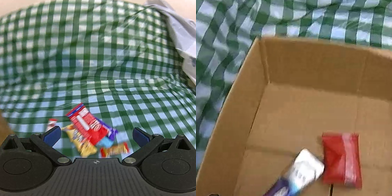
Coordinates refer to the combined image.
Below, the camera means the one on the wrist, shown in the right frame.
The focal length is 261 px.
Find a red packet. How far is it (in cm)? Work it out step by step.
Location: (341, 160)
Opposite edges: (341, 133), (342, 187)
Size in pixels = √((342 - 341)² + (187 - 133)²) = 54 px
Actual size ≈ 7.7 cm
Distance from the camera = focal length × actual size / size in pixels = 261 × 7.7 / 54 = 37.2 cm
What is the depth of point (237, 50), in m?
0.490
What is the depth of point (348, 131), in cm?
39.7
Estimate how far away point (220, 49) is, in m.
0.437
